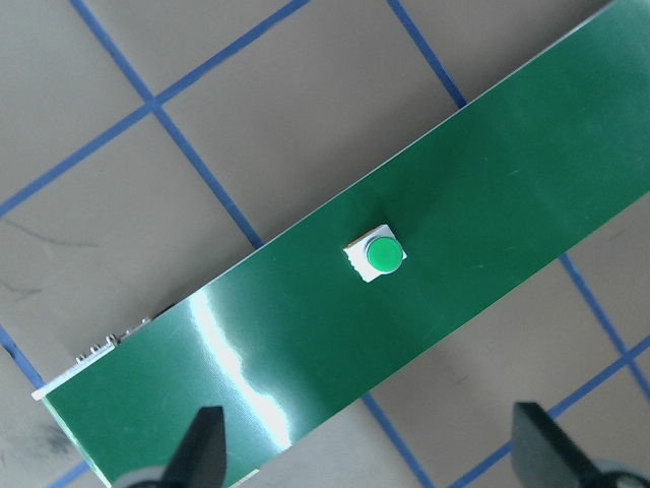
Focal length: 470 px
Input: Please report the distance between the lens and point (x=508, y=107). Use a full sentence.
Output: In camera coordinates, point (x=508, y=107) has a depth of 39.0 cm.
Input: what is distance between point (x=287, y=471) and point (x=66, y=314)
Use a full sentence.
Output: As the crow flies, point (x=287, y=471) to point (x=66, y=314) is 26.0 cm.
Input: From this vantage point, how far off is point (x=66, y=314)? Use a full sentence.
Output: Point (x=66, y=314) lies at roughly 44.0 cm from the camera.
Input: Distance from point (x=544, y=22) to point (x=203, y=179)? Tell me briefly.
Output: Straight-line distance, point (x=203, y=179) to point (x=544, y=22): 36.9 cm.
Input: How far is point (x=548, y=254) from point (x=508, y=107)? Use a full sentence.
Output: The distance of point (x=548, y=254) from point (x=508, y=107) is about 12.8 cm.
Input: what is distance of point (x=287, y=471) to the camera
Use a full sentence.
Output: The camera depth at point (x=287, y=471) is 46.2 cm.
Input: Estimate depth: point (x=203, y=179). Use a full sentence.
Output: From the viewpoint of this photo, point (x=203, y=179) is 44.4 cm away.
